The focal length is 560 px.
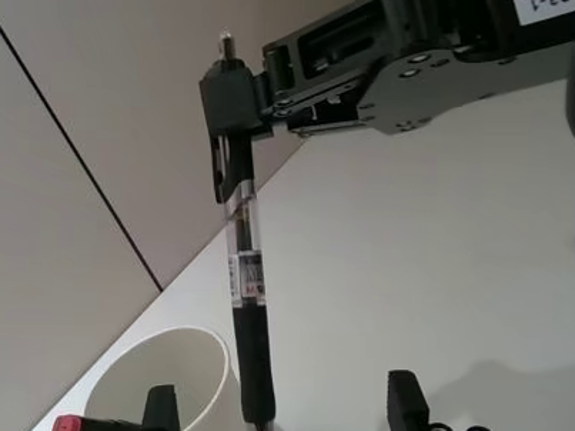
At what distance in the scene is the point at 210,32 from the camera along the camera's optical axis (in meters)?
0.619

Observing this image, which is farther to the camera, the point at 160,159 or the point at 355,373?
the point at 160,159

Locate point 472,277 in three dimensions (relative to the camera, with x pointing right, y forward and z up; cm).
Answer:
(14.4, 44.4, -4.8)

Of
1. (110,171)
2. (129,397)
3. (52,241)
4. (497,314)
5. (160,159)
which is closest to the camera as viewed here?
(129,397)

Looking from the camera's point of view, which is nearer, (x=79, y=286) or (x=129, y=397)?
(x=129, y=397)

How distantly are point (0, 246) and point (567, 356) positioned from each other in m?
0.423

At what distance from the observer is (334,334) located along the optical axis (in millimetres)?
445

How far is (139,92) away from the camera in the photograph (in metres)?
0.550

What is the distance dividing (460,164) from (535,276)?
19.8 centimetres

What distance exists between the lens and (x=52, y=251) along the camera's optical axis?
484mm

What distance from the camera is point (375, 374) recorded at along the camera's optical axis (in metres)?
0.397

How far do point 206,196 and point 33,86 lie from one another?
8.79 inches

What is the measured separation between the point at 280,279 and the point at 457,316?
17.4cm

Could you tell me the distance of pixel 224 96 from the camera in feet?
0.605

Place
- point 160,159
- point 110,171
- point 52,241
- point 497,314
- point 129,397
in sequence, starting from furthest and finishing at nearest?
point 160,159 > point 110,171 > point 52,241 > point 497,314 > point 129,397

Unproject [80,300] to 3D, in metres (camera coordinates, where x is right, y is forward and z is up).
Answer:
(-0.191, 0.509, -0.078)

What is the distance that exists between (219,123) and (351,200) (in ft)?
1.411

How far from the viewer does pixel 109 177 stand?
1.734 ft

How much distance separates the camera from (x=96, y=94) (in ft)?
1.683

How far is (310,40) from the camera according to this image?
164 millimetres

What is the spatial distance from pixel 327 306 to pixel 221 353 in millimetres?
184

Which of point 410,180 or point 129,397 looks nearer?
point 129,397

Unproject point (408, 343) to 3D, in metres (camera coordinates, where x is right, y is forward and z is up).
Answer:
(0.087, 0.411, -0.092)
